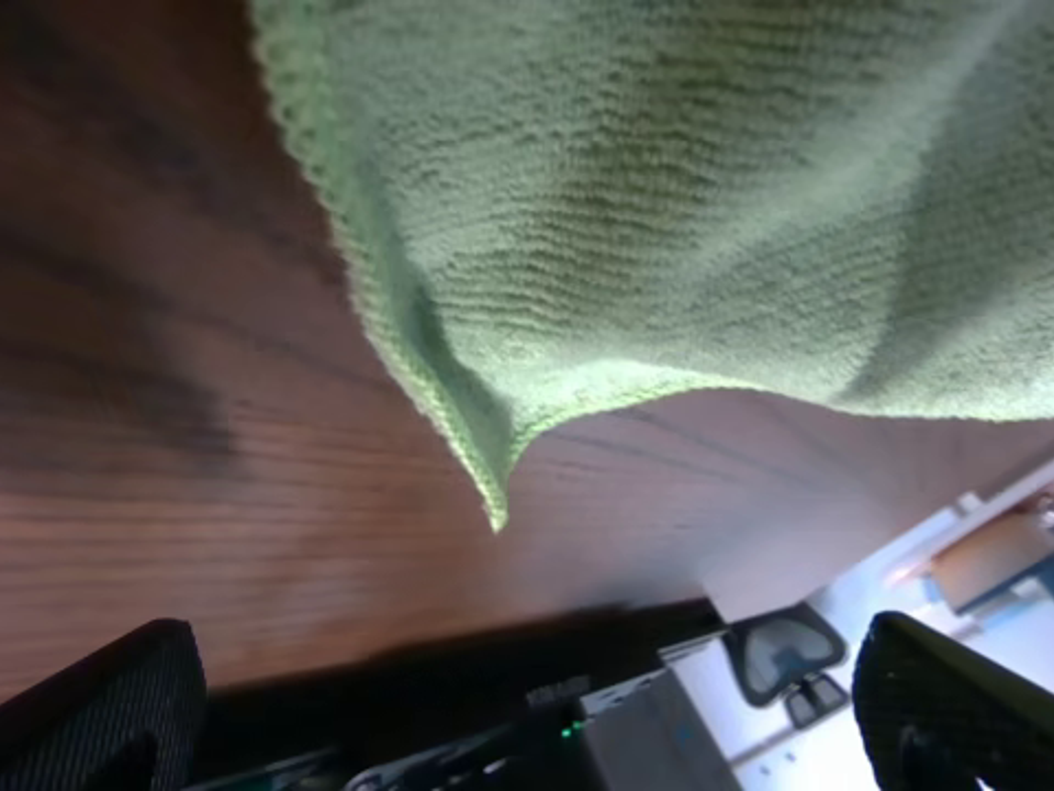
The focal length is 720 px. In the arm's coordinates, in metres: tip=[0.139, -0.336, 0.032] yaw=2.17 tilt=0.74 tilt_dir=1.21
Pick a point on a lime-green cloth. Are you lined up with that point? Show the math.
Lime-green cloth: pixel (839, 205)
Spot straight below the gripper: (389, 409)
Offset right in the picture ~ 0.054 m
Offset up in the picture ~ 0.038 m
Picture right, in the arm's axes = (cos(yaw), sin(yaw)) = (cos(2.17), sin(2.17)) = (-0.564, 0.826)
Picture up, in the arm's axes = (-sin(yaw), cos(yaw)) = (-0.826, -0.564)
Move = offset right * picture right + offset up * picture up = 0.054 * (-0.564, 0.826) + 0.038 * (-0.826, -0.564) = (-0.062, 0.023) m
New position = tip + move = (0.139, -0.336) + (-0.062, 0.023) = (0.077, -0.313) m
Distance to move = sqrt((-0.062)**2 + 0.023**2) = 0.066 m
Lined up (within 0.02 m)? 0.066 >= 0.02, so no
